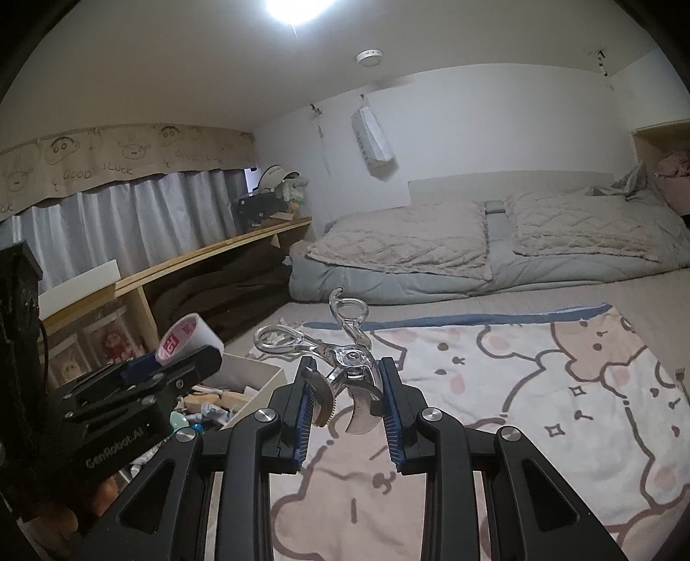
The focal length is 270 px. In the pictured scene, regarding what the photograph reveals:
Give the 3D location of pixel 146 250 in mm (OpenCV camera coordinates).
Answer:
(-815, -191, 850)

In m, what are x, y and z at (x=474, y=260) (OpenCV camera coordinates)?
(0.427, -0.124, 0.820)

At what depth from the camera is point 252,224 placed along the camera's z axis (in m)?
1.33

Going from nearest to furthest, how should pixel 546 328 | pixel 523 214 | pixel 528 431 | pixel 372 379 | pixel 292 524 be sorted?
pixel 372 379
pixel 292 524
pixel 528 431
pixel 546 328
pixel 523 214

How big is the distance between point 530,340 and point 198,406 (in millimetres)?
666

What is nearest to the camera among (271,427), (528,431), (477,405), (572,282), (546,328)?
(271,427)

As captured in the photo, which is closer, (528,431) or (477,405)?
(528,431)

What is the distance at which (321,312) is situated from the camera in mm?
934

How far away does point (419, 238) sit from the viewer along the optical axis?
94.5 cm

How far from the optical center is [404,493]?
0.26 m

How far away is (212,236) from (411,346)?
3.558ft

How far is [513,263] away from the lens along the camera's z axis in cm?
76.7

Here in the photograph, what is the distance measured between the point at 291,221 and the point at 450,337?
0.98 metres

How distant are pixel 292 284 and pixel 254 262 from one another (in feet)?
0.58

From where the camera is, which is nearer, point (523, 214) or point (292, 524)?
point (292, 524)

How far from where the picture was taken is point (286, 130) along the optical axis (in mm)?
1282

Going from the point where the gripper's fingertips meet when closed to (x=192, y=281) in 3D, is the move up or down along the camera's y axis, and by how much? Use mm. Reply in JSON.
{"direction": "up", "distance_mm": 83}

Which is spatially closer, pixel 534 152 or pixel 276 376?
pixel 276 376

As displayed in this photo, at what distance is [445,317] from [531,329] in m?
0.22

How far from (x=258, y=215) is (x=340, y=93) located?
0.79 m

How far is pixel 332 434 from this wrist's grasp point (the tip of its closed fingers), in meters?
0.32

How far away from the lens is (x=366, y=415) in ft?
0.34

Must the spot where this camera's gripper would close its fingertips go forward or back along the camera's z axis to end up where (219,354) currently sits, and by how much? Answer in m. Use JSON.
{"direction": "forward", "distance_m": 0.022}

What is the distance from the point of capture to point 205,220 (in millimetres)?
1133

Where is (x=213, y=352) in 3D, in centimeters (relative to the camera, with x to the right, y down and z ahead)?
(-8.3, 3.4, 14.8)

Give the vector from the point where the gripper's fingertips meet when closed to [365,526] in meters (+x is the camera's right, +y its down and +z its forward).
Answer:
(0.020, 0.224, 0.090)

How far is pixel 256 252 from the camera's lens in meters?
0.99
